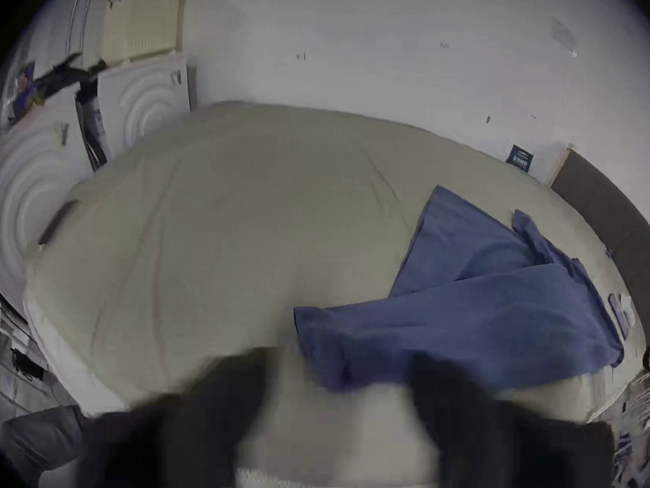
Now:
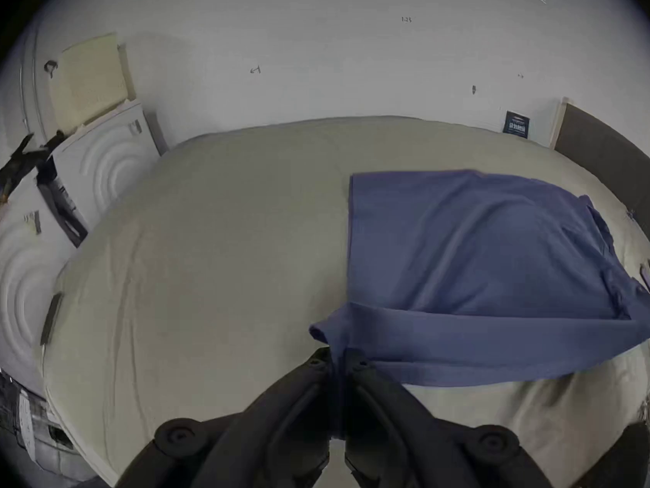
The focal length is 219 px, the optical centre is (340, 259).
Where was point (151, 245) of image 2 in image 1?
[193, 171]
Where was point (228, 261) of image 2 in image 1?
[273, 190]
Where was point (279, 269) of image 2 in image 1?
[316, 202]
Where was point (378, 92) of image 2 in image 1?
[404, 102]
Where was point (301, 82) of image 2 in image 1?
[338, 77]
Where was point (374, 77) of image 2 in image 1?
[403, 89]
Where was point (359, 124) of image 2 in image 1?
[382, 125]
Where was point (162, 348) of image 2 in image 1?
[200, 241]
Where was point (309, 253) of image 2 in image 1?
[341, 197]
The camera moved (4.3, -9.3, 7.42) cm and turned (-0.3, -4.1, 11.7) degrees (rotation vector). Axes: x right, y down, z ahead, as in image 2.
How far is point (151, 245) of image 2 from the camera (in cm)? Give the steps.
Match in image 1: (193, 171)
Lens distortion: too large to triangulate
Depth ≈ 29.8 cm
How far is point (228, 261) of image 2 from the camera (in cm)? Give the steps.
Match in image 1: (273, 190)
Lens distortion: too large to triangulate
Depth ≈ 26.4 cm
